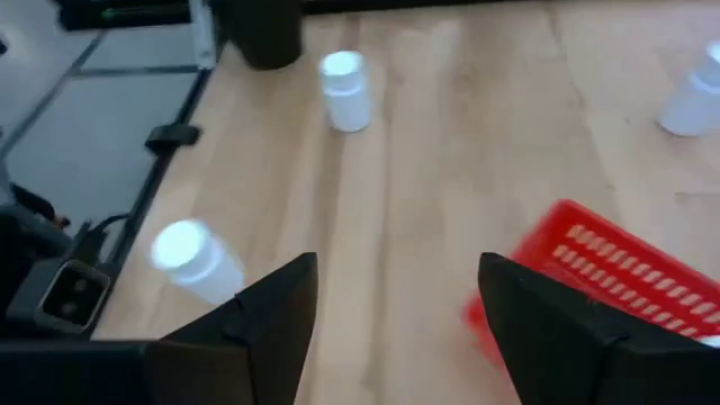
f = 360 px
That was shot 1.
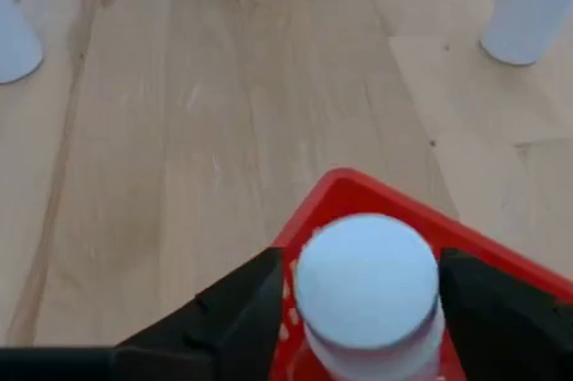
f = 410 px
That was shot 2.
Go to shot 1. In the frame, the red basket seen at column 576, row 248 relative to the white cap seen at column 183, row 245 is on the right.
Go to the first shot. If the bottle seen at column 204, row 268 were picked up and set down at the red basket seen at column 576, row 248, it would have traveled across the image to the right.
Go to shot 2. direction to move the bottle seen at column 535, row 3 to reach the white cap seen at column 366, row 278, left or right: left
